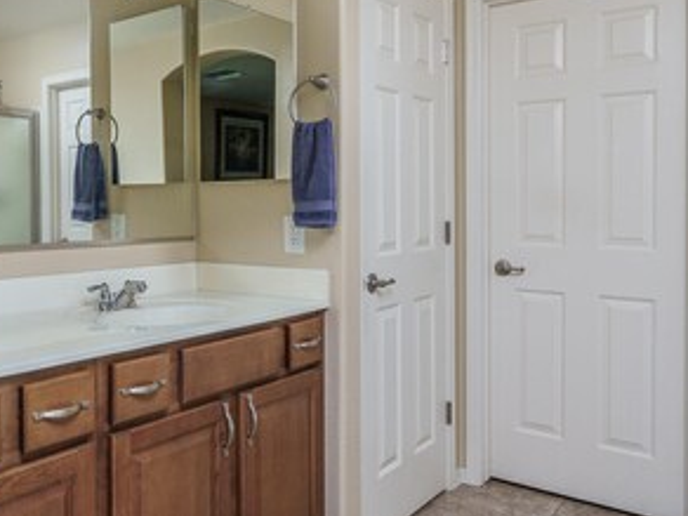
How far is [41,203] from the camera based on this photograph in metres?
1.92

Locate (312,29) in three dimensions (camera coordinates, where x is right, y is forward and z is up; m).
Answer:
(-0.11, 2.19, 0.73)

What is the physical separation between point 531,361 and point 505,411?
245 millimetres

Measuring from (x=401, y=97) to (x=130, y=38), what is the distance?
3.31ft

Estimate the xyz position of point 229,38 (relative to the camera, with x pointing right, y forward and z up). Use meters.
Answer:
(-0.40, 2.33, 0.76)

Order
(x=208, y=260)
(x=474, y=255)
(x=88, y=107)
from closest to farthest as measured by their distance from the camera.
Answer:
(x=88, y=107) < (x=208, y=260) < (x=474, y=255)

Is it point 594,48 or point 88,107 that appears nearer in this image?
point 88,107

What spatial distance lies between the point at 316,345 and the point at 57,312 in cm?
79

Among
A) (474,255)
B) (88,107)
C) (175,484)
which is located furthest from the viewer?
(474,255)

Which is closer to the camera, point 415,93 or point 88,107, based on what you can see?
point 88,107

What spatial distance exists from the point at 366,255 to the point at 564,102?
1131 mm

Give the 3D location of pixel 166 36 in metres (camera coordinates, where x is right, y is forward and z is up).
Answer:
(-0.62, 2.31, 0.77)

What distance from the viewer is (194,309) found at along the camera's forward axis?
215 cm

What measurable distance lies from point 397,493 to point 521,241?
1133 mm

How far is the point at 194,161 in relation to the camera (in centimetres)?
244

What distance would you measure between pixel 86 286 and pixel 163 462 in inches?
26.8

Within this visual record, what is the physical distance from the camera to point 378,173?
2.48m

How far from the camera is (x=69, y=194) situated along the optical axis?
2016 mm

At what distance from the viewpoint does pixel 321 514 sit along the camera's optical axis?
227cm

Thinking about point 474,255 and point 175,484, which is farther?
point 474,255

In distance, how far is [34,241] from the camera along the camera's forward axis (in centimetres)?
190

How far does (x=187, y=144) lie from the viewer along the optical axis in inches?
95.1

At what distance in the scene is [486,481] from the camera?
10.6 ft
